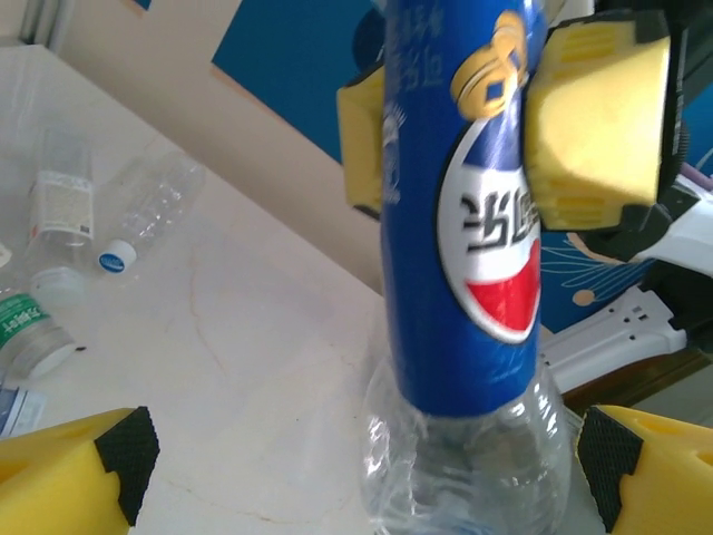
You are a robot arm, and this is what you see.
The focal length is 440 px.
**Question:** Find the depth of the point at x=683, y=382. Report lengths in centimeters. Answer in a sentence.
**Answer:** Its depth is about 120.0 cm.

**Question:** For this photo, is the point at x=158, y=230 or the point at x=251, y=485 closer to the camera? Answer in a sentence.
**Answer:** The point at x=251, y=485 is in front.

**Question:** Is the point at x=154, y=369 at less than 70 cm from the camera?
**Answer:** Yep.

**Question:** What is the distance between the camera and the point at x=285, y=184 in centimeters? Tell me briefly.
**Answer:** Somewhere near 74.0 cm.

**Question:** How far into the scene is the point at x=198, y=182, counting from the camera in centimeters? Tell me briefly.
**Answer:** Looks like 65.8 cm.

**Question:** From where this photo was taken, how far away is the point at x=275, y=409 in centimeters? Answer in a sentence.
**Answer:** Its depth is about 47.6 cm.

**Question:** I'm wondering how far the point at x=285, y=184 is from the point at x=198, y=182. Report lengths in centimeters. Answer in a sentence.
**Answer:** The distance is about 14.4 cm.

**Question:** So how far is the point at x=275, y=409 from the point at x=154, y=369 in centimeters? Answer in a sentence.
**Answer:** It comes to 13.3 cm.

